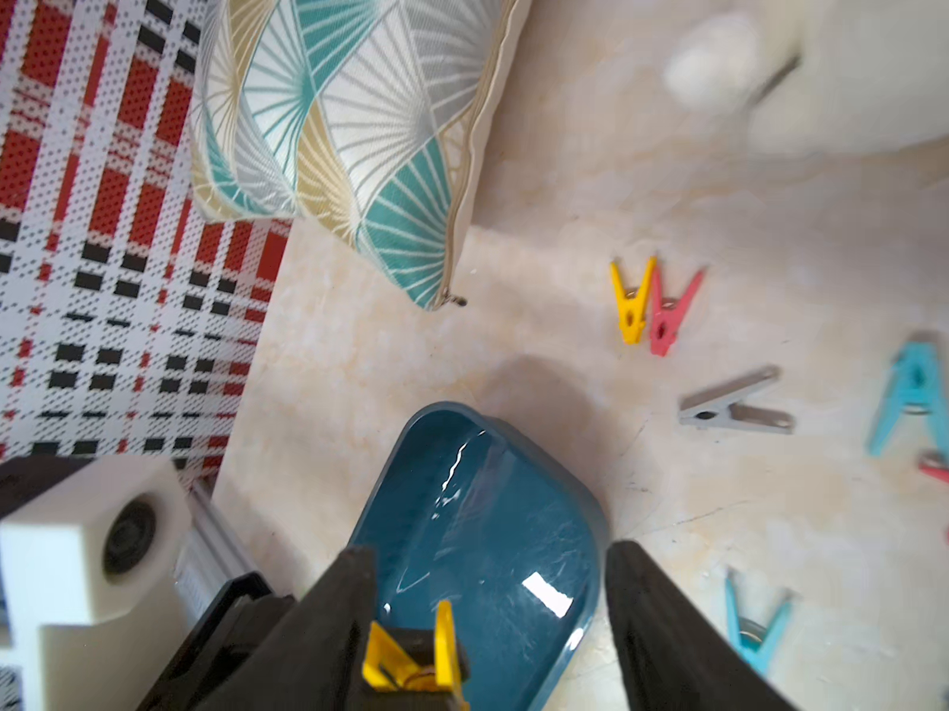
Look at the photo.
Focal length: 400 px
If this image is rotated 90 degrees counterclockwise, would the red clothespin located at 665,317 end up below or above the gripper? Above.
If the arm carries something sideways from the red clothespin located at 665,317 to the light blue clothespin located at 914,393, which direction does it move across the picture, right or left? Right.
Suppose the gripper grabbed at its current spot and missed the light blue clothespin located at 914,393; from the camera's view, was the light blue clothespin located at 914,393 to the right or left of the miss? Right.
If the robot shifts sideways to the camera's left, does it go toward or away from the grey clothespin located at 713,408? Away from.
